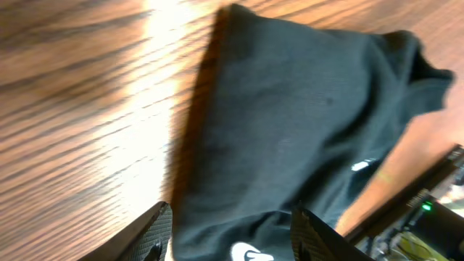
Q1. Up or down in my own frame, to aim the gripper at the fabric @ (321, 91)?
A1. up

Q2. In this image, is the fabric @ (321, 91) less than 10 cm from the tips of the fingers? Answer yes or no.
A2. yes

